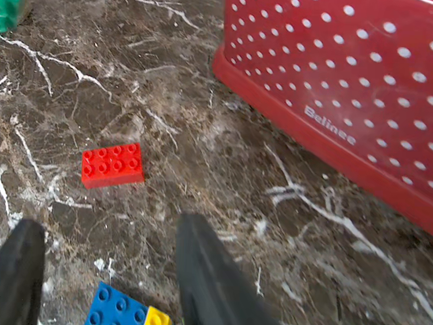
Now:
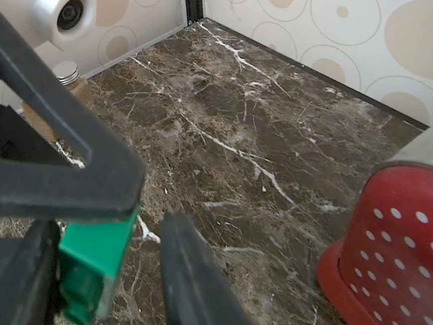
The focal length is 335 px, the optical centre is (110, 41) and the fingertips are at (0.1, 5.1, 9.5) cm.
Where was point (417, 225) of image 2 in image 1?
out of view
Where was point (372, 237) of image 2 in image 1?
[235, 8]
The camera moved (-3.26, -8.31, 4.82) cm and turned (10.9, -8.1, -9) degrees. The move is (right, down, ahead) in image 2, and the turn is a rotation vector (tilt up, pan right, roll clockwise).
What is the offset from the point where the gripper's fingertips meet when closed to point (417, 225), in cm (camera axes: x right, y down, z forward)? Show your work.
Same point in image 1: out of view, so can't triangulate
Estimated depth ≈ 20.9 cm
Right of the camera ≈ 19.2 cm
Down from the camera ≈ 10.7 cm
From the fingertips = (right, down, depth) - fingertips = (19.2, 10.7, 20.9) - (0.1, 5.1, 9.5) = (19.1, 5.6, 11.4) cm
Between the fingers? no
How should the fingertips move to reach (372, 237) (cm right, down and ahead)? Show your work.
Same point in image 1: (235, 8)
Lens distortion: small, but non-square pixels can throw off triangulation
Estimated depth ≈ 24.4 cm
Right of the camera ≈ 19.1 cm
Down from the camera ≈ 13.4 cm
From the fingertips = (right, down, depth) - fingertips = (19.1, 13.4, 24.4) - (0.1, 5.1, 9.5) = (19.0, 8.3, 14.9) cm
Between the fingers? no
